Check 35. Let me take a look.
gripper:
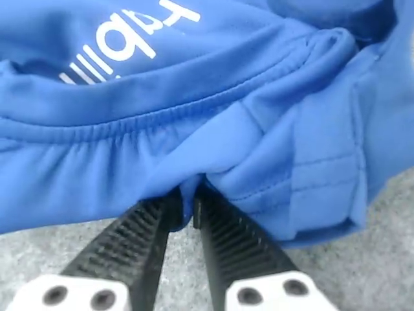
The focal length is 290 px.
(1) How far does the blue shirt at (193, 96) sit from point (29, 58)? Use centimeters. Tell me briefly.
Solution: I'd say 6.9 centimetres.
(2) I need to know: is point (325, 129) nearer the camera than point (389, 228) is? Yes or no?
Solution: Yes.
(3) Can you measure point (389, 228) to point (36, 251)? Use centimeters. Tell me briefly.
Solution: approx 16.3 centimetres
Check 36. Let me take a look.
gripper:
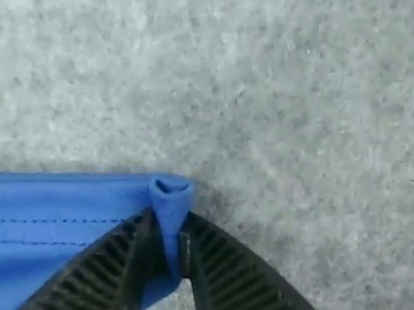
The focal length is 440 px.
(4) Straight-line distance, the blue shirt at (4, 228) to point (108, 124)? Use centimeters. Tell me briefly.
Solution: About 3.9 centimetres apart.
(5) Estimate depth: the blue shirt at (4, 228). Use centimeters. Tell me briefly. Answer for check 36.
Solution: Depth: 11.6 centimetres.
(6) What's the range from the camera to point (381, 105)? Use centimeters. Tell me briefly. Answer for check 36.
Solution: Point (381, 105) sits about 12.1 centimetres away.
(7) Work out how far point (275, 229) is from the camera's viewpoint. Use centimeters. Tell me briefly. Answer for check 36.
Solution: That's 12.5 centimetres.
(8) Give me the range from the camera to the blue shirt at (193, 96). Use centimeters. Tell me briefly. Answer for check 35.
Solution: It's about 12.3 centimetres away.
